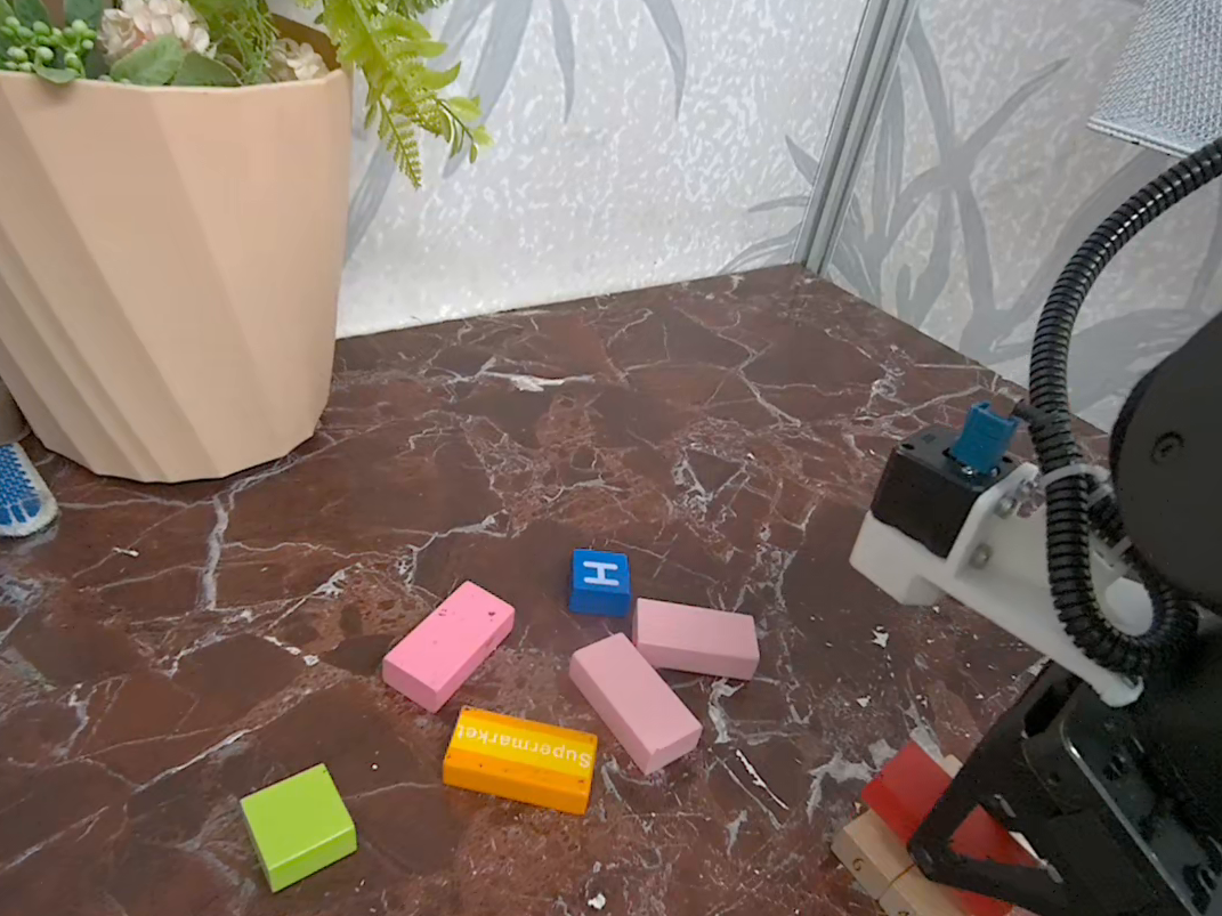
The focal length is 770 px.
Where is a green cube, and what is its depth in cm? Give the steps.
Position in the image: (298, 818)
Edges: (280, 782), (318, 871)
Size in pixels = √((318 - 280)² + (871 - 782)²) = 97 px
Real size ≈ 3.3 cm
Distance from the camera = focal length × real size / size in pixels = 770 × 3.3 / 97 = 26.2 cm
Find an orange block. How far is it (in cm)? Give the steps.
Position in the image: (526, 761)
Edges: (449, 745), (591, 776)
Size in pixels = √((591 - 449)² + (776 - 745)²) = 145 px
Real size ≈ 5.7 cm
Distance from the camera = focal length × real size / size in pixels = 770 × 5.7 / 145 = 30.3 cm
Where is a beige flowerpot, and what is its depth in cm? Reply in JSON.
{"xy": [138, 219], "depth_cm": 31.0}
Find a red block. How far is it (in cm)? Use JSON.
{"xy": [906, 785], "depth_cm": 29.5}
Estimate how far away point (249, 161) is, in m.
0.321
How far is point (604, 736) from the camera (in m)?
0.338
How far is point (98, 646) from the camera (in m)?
0.327
